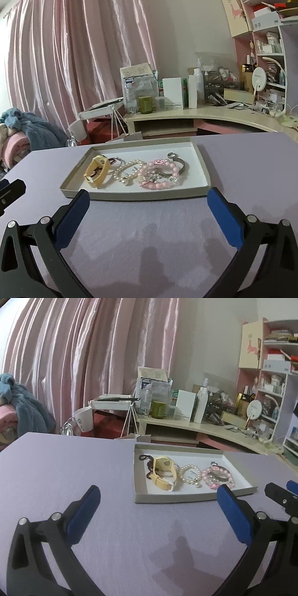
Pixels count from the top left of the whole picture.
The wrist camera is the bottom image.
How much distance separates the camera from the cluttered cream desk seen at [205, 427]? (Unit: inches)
Roughly 33in.
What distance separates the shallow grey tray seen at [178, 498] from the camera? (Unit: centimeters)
That's 24cm.
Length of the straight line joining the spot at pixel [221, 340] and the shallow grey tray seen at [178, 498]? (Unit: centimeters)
I get 139cm.
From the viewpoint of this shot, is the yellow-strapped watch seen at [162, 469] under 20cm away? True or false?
false
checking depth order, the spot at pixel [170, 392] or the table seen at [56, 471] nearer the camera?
The closer one is the table seen at [56, 471].
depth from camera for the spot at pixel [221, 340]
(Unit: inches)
It's roughly 35in from the lens.
